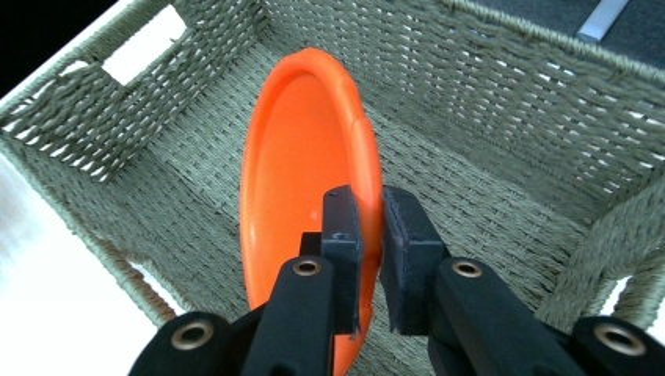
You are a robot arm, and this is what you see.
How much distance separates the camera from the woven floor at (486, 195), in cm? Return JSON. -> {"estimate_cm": 28.3}
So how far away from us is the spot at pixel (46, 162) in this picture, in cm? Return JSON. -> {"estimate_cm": 25.9}
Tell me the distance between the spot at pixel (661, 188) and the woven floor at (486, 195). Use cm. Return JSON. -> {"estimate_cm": 10.6}
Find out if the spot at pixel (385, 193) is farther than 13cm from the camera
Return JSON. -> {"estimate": false}
